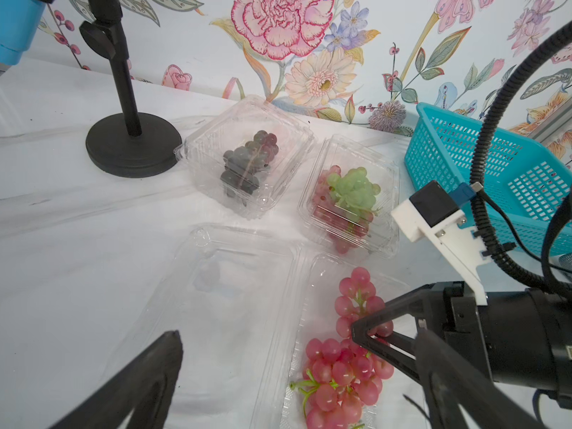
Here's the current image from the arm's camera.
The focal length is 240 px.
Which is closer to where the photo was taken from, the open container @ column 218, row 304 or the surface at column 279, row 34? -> the open container @ column 218, row 304
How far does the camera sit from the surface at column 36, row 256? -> 24.3 cm
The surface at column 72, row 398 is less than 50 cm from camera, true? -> yes
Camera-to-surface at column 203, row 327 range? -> 24.3 cm
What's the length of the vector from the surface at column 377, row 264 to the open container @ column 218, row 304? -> 21.6 cm
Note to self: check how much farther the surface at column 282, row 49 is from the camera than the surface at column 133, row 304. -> 17.7 cm
